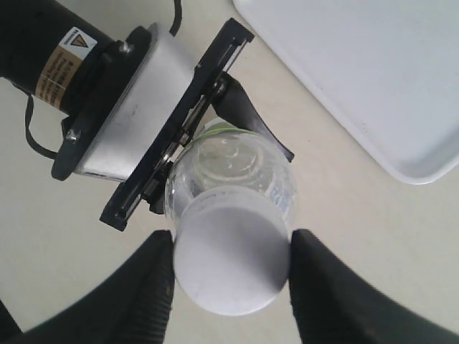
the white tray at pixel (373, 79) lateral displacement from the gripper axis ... 13.5 centimeters right.
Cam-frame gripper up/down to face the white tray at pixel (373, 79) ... Up.
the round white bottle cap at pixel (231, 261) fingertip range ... 0.9 centimeters.
